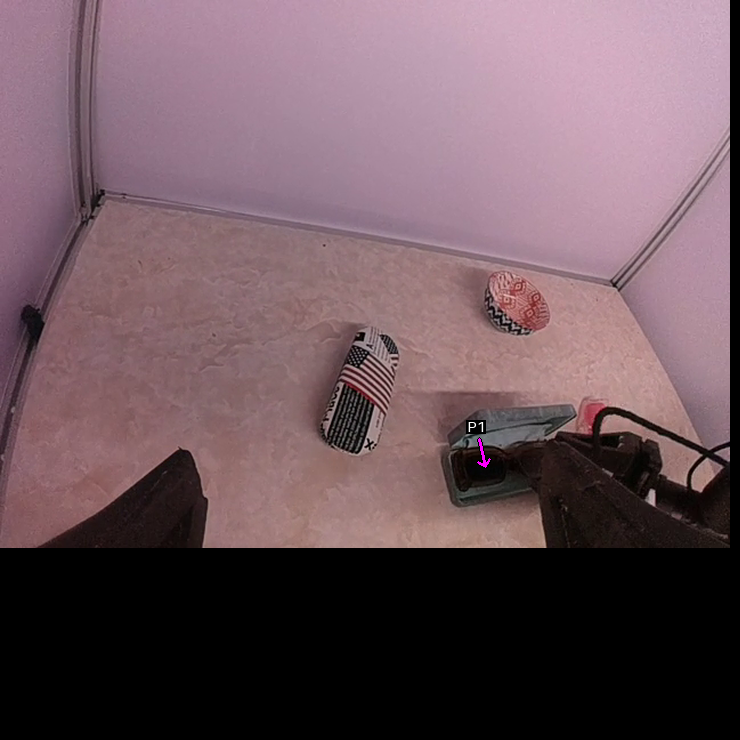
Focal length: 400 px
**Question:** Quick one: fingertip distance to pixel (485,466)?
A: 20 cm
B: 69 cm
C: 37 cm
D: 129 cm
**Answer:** C

